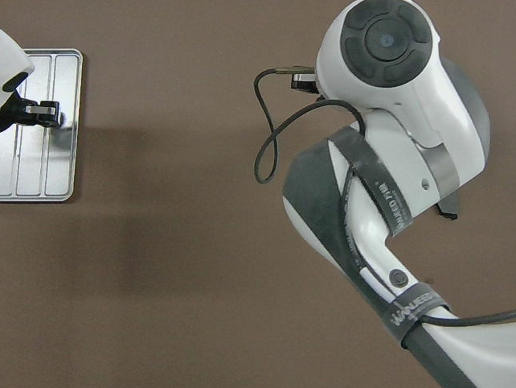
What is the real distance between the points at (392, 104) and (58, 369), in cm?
71.0
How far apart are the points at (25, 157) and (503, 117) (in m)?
0.756
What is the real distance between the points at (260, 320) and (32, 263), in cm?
35.9
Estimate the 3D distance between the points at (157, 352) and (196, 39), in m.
0.486
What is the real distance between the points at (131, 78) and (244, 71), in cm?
18.3
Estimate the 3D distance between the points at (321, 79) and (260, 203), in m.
0.385
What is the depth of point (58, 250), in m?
0.847
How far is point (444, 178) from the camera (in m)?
0.447
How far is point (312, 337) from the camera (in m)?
0.835
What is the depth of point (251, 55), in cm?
89.2
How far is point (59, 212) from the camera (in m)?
0.850
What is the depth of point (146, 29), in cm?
89.6
